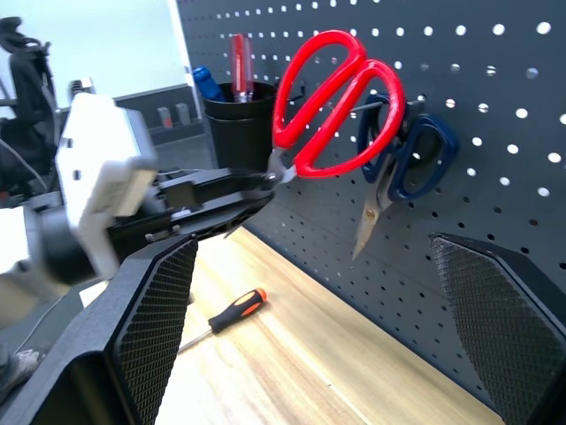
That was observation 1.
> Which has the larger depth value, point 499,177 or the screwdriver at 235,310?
the screwdriver at 235,310
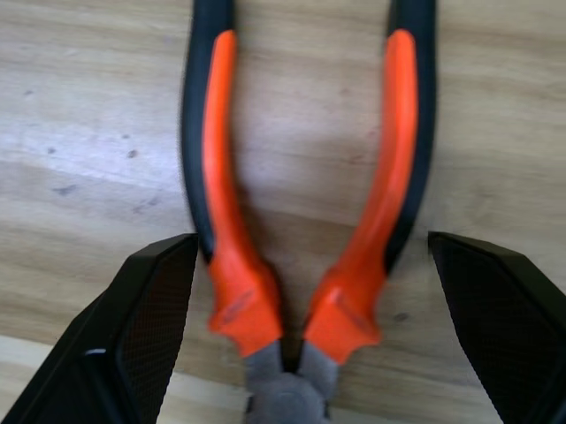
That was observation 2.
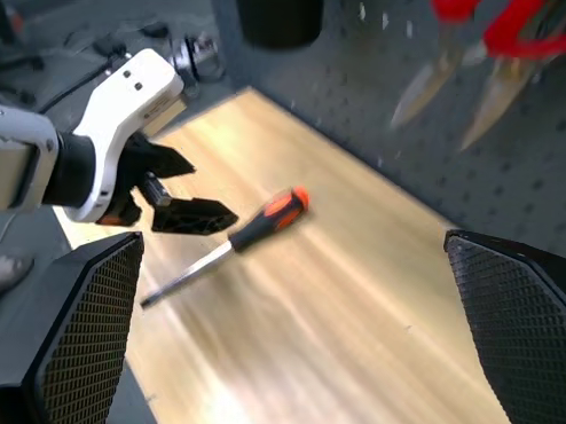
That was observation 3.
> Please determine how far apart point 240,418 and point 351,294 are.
127 millimeters
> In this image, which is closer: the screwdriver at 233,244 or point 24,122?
point 24,122
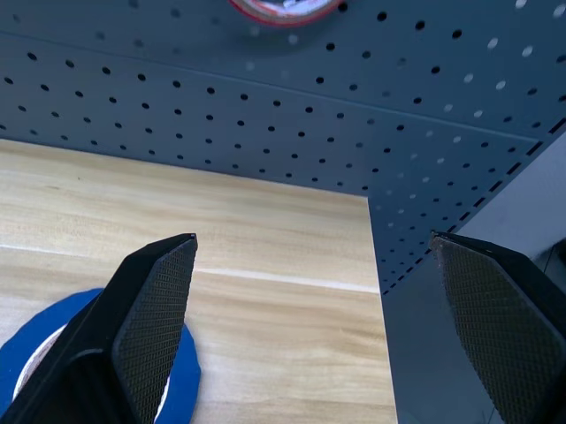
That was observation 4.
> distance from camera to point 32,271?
223 millimeters
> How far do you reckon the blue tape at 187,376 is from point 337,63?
207 millimeters
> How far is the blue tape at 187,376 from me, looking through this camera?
189 millimeters
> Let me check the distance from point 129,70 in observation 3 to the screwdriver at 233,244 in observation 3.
183 millimeters
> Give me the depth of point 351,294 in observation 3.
368 millimeters
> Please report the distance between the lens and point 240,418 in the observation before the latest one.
310 millimeters
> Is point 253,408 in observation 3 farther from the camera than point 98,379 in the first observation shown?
yes
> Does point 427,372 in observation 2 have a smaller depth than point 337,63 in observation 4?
yes
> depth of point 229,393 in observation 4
197 millimeters
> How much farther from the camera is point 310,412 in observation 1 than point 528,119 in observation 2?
244 millimeters
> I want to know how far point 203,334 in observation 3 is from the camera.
358 millimeters
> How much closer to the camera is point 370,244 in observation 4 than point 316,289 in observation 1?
204 millimeters
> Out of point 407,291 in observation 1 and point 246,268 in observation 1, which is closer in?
point 407,291 in observation 1
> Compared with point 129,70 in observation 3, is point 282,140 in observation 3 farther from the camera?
yes
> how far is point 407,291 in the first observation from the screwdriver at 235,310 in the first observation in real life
220 millimeters
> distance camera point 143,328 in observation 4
66 millimeters
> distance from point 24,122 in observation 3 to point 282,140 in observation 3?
308 millimeters
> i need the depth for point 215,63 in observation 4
227 millimeters
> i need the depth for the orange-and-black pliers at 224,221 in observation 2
91 millimeters
